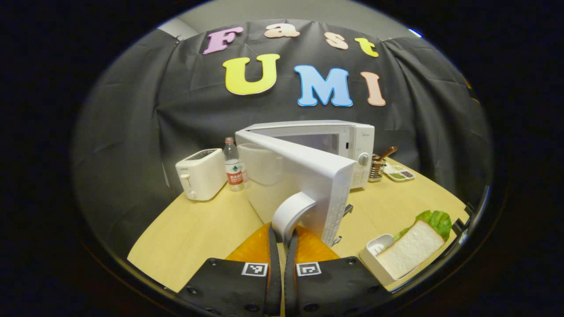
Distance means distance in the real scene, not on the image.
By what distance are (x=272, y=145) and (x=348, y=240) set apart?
316mm

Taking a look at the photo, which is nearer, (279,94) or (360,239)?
(360,239)

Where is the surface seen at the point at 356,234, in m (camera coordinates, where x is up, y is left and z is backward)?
(-0.216, -0.191, -0.279)

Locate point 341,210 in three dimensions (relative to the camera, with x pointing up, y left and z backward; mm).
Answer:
(-53, -56, -117)

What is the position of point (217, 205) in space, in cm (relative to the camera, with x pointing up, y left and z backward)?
(-18.4, 23.2, -44.8)

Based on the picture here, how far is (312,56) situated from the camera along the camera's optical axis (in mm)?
645

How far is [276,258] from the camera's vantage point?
0.242 feet

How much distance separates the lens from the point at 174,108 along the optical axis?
24.48 inches

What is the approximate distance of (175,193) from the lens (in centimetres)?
78.1

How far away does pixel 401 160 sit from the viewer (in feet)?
2.801

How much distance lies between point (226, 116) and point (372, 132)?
2.320ft

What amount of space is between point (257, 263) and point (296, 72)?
2.978 feet

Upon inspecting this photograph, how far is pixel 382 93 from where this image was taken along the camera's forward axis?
73.2 cm

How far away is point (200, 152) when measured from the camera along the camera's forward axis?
0.560 meters

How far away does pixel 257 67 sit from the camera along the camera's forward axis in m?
0.649

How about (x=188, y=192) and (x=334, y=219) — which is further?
(x=188, y=192)

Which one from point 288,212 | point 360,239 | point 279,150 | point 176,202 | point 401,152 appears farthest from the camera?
point 401,152

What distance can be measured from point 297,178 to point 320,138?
417 mm

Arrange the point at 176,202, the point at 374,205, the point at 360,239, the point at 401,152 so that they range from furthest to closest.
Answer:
1. the point at 401,152
2. the point at 176,202
3. the point at 374,205
4. the point at 360,239

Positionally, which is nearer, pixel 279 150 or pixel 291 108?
pixel 279 150

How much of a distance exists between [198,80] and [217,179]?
0.685 m

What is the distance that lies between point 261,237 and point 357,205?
0.408 metres

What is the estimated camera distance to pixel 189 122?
2.197 ft
